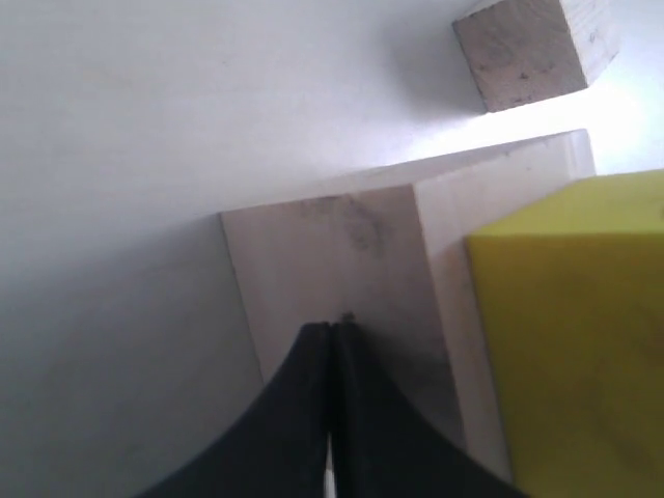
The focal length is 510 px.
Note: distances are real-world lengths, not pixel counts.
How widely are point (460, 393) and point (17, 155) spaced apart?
11.5 cm

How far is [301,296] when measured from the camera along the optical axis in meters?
0.134

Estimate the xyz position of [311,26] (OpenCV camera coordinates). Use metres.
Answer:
(-0.007, -0.072, 0.186)

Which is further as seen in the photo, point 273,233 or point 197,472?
point 273,233

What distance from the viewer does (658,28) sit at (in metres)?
0.431

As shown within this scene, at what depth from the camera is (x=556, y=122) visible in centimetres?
30.4

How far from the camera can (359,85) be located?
0.657ft

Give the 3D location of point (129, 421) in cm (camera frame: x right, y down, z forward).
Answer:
(-5.4, 5.2, 13.8)

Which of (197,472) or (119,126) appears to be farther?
(119,126)

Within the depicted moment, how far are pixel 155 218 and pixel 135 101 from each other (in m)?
0.033

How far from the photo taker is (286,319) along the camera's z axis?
14.2 centimetres

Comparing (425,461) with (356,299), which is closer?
(425,461)

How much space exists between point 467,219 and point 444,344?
2.6 centimetres

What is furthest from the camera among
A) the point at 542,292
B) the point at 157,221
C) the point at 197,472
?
the point at 157,221

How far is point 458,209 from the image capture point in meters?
0.105

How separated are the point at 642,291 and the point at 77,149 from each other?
130 mm

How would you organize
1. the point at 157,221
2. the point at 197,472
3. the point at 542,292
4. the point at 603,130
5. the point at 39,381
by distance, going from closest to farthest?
1. the point at 197,472
2. the point at 542,292
3. the point at 39,381
4. the point at 157,221
5. the point at 603,130

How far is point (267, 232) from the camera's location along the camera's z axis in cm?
13.8

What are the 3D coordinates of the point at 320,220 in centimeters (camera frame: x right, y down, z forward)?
(-0.2, -0.1, 11.9)

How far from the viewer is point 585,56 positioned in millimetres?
220

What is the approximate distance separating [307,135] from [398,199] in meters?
0.089

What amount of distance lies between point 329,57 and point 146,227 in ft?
0.309

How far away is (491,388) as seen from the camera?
109 mm
